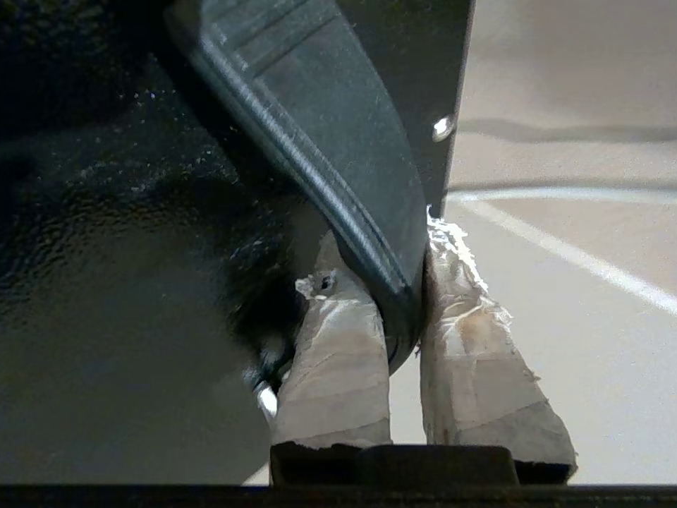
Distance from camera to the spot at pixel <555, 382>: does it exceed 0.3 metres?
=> yes
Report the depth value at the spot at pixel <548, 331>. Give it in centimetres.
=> ~40.7 centimetres
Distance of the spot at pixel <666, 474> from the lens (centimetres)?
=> ~34.0 centimetres
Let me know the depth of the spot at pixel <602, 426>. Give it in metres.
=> ~0.365 metres
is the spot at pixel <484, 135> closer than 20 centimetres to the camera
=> no
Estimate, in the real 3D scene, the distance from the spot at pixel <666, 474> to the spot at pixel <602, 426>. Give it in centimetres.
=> ~5.2 centimetres
